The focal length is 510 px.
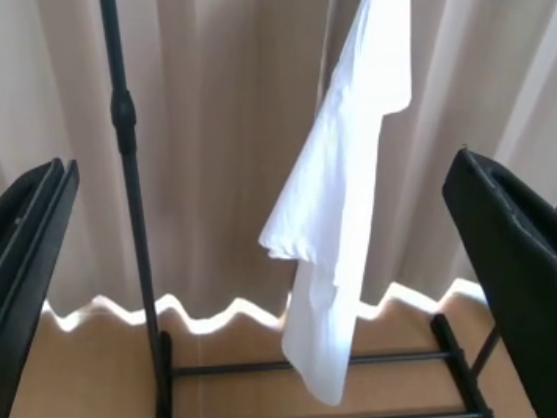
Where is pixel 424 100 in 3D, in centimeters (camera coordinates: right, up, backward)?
(28.7, 21.5, -103.6)

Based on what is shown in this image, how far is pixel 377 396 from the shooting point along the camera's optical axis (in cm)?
132.7

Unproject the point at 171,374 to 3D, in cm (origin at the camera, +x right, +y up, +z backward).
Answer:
(-27.9, -43.0, -130.6)

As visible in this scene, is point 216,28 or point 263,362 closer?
point 216,28

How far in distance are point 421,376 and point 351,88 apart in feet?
3.525

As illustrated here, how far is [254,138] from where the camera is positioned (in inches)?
42.73

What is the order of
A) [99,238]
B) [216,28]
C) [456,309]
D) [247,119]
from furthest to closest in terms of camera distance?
1. [456,309]
2. [99,238]
3. [247,119]
4. [216,28]

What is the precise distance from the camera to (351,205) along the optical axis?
0.564 metres

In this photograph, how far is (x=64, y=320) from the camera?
141.9cm

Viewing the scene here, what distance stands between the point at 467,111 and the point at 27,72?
901 mm

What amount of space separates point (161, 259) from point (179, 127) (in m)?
0.427

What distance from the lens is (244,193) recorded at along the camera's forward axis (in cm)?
118.1

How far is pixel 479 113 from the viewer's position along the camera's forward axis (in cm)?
112.1

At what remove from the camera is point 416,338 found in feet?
4.828

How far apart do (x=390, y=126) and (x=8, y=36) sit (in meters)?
0.758

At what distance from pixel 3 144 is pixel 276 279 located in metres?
0.755

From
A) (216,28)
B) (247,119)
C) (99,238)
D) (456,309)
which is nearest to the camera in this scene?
(216,28)

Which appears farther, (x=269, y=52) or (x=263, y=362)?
(x=263, y=362)

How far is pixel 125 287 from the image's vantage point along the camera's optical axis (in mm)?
1356

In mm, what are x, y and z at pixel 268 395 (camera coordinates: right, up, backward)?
(-29, -471, -1301)

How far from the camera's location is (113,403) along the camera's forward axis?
1.254 m

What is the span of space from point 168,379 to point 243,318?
28.8 centimetres

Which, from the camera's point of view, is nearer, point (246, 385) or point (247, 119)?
point (247, 119)
